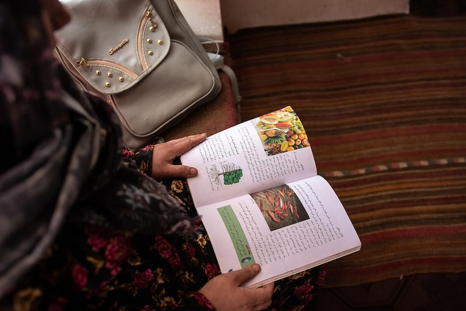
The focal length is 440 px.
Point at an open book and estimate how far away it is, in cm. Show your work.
Location: (267, 199)
Endpoints: (218, 132), (315, 265)
Apparent size = sqrt((315 - 218)^2 + (265 - 132)^2) = 165 px
Real size: about 29.4 cm
Distance = focal length * real size / apparent size = 440 * 29.4 / 165 = 78.4 cm
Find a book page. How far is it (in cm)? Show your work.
Location: (280, 229)
Endpoints: (209, 236), (350, 223)
Apparent size = sqrt((350 - 209)^2 + (236 - 223)^2) = 142 px
Real size: about 24.5 cm
Distance = focal length * real size / apparent size = 440 * 24.5 / 142 = 75.9 cm
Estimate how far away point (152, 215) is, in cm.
60.3
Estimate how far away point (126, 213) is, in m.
0.575
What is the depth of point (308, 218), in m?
0.771
